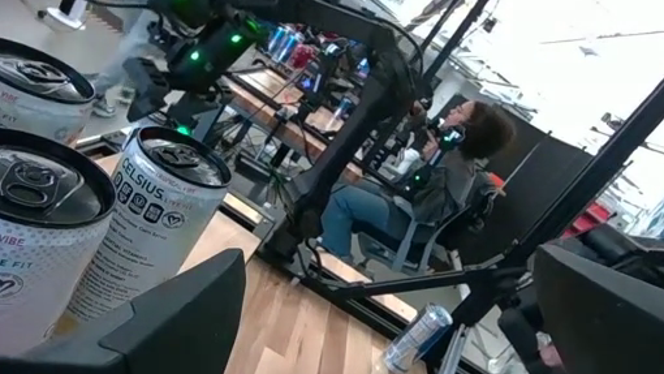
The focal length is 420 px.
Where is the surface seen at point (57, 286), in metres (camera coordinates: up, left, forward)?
(-0.035, 0.096, 0.150)

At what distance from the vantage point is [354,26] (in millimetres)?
603

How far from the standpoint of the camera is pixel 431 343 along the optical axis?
71.9 cm

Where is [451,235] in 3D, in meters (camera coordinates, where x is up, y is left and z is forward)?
(-0.268, -0.662, 2.313)

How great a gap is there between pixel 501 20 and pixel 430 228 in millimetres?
3715

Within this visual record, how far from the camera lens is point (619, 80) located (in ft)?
14.526

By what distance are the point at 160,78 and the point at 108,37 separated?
4228mm

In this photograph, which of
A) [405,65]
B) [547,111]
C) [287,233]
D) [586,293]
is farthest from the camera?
[547,111]

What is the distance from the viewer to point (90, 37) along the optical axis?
3.815m

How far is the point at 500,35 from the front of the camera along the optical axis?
4.985m

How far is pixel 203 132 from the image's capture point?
2056 mm

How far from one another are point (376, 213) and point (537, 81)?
12.119 feet

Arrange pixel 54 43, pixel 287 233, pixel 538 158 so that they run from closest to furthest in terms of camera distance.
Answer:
pixel 287 233
pixel 54 43
pixel 538 158

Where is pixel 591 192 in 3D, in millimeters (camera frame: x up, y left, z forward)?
(-9, -459, 723)

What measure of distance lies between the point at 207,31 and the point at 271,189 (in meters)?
2.218

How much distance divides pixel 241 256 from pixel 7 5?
13.898ft

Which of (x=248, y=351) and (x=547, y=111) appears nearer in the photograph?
(x=248, y=351)

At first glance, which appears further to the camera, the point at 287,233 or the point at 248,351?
the point at 287,233

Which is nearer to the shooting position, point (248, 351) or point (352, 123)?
point (248, 351)

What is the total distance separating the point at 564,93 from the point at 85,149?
5262 millimetres

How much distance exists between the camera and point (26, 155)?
0.158 metres

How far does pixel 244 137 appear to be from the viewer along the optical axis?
2647 millimetres

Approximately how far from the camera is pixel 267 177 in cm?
285.2
